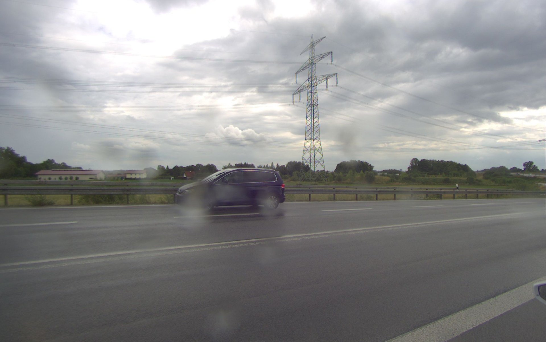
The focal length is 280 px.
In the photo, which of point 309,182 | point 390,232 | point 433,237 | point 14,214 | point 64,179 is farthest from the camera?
point 309,182

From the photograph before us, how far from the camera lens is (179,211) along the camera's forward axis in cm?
956

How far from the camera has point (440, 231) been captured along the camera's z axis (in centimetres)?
730

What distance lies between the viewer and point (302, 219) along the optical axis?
871 cm

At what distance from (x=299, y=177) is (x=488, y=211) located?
8287mm

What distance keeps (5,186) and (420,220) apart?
1458 centimetres

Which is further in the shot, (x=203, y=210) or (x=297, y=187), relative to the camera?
(x=297, y=187)

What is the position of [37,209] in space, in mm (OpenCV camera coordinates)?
(-7500, 1105, 8829)

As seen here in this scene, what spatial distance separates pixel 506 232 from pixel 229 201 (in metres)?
8.61

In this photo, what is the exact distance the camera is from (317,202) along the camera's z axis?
13684 millimetres

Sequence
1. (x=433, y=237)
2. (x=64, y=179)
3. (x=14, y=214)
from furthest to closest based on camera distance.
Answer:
(x=64, y=179) → (x=14, y=214) → (x=433, y=237)

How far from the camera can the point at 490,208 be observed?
1349 centimetres

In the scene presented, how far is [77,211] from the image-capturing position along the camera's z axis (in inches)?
352

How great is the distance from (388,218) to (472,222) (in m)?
2.57

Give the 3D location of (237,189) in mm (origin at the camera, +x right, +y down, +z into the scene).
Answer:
(-1462, 623, 10804)

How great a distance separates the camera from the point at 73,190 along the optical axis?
11.2 metres

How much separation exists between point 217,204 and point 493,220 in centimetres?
1014

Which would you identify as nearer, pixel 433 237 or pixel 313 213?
pixel 433 237

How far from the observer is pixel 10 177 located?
10427 millimetres

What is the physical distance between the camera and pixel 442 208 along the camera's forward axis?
12.6 meters

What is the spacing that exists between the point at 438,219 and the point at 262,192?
251 inches

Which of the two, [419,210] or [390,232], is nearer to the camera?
[390,232]

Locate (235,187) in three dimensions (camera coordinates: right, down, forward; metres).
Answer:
(-1.54, 0.55, 10.76)
